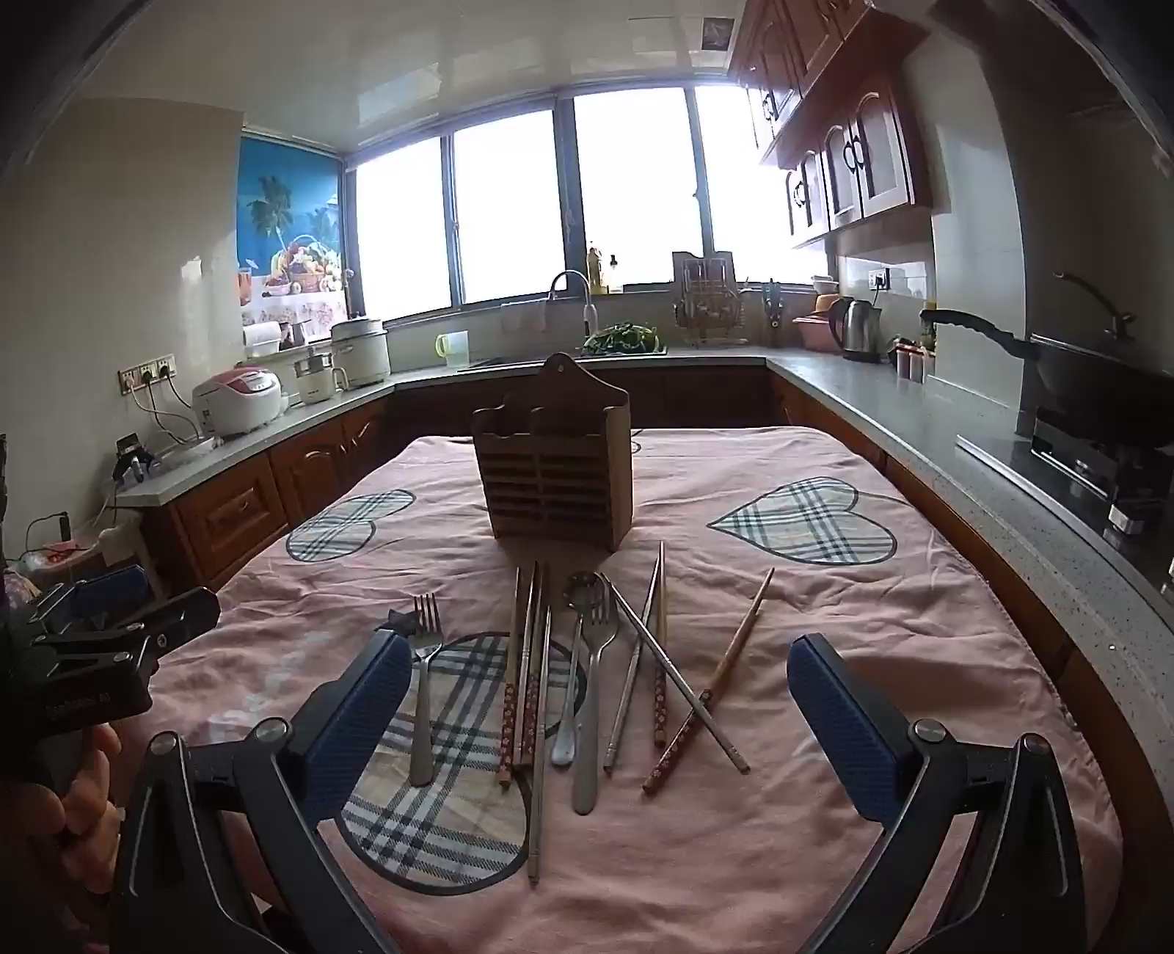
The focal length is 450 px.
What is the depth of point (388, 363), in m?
1.843
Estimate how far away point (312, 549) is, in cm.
47.8
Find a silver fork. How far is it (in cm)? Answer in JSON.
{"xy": [430, 637], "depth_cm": 33.4}
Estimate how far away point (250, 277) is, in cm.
143.5
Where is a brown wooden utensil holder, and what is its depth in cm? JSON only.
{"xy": [556, 448], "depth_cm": 42.0}
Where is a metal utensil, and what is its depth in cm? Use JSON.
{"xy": [580, 584], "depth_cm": 36.7}
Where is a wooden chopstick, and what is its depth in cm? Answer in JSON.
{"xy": [515, 637], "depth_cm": 32.6}
